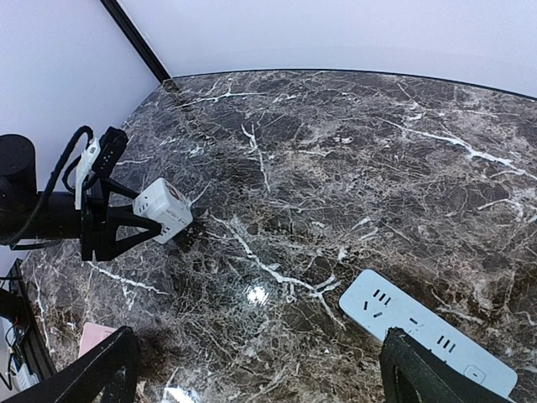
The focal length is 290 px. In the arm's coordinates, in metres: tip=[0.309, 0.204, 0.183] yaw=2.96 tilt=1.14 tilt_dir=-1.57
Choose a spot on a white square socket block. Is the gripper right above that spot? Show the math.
White square socket block: pixel (161, 203)
Spot straight below the gripper: (334, 370)
Gap right in the picture ≈ -0.170 m
Gap up in the picture ≈ 0.184 m
Picture right, in the arm's axes = (cos(yaw), sin(yaw)) = (cos(2.96), sin(2.96)) = (-0.984, 0.181)
Picture up, in the arm's axes = (-sin(yaw), cos(yaw)) = (-0.181, -0.984)
Move = gap right · picture right + gap up · picture up = -0.170 · (-0.984, 0.181) + 0.184 · (-0.181, -0.984) = (0.134, -0.212) m
New position = tip + move = (0.309, 0.204) + (0.134, -0.212) = (0.443, -0.008) m
Distance to move = √(0.134² + (-0.212)²) = 0.251 m
Lined up (within 0.02 m)? 0.251 ≥ 0.02, so no
